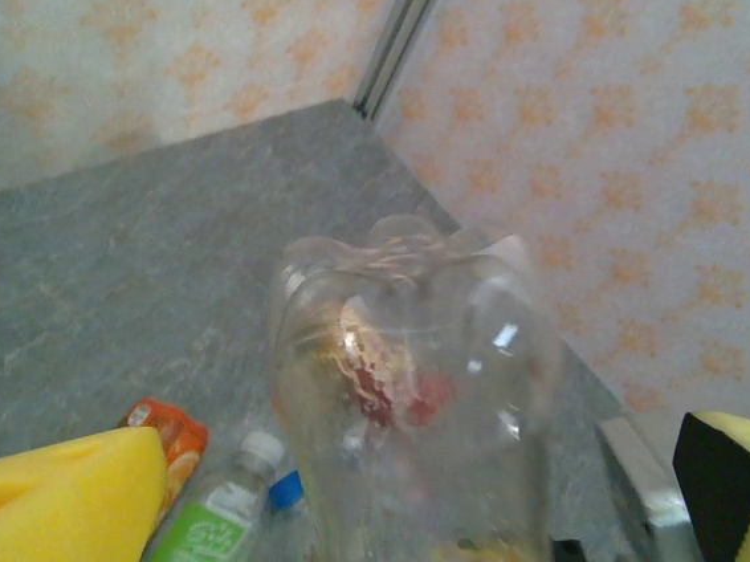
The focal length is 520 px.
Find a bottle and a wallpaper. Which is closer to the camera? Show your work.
Bottle: pixel (212, 529), depth ≈ 33.2 cm
Wallpaper: pixel (616, 92), depth ≈ 54.2 cm
Depths: 33.2 < 54.2
Closer: bottle
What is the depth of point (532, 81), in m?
0.599
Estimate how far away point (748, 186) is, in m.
0.496
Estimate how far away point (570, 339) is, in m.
0.707
